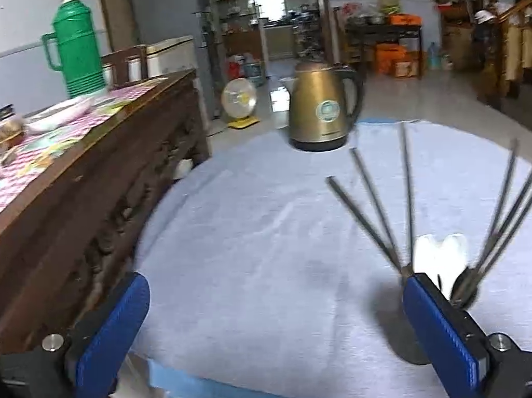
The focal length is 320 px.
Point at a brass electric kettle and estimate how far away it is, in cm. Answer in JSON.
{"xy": [321, 121], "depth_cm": 67.1}
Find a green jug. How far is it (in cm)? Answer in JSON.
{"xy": [73, 34], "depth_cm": 63.8}
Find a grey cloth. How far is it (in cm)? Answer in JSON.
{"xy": [272, 295], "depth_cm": 39.6}
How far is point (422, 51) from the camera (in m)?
3.66
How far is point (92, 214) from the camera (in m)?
0.42
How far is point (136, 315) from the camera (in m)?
0.10
